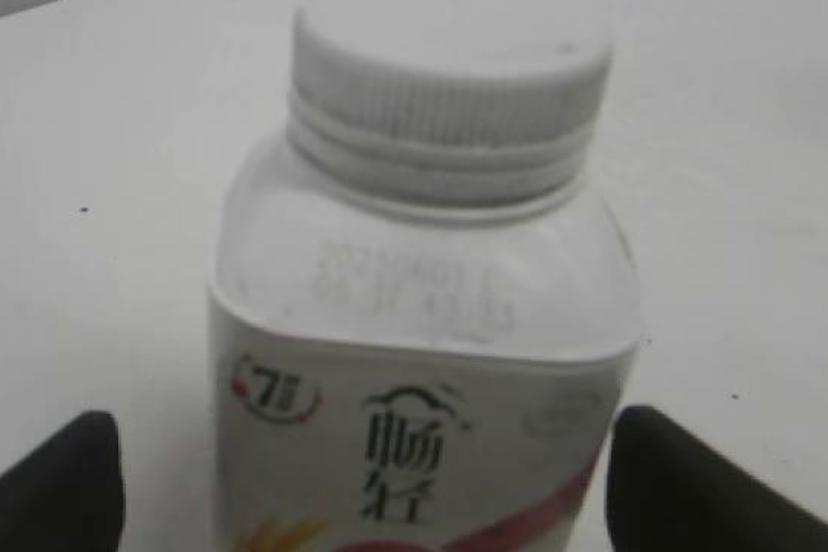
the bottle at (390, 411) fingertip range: 3.5 cm.
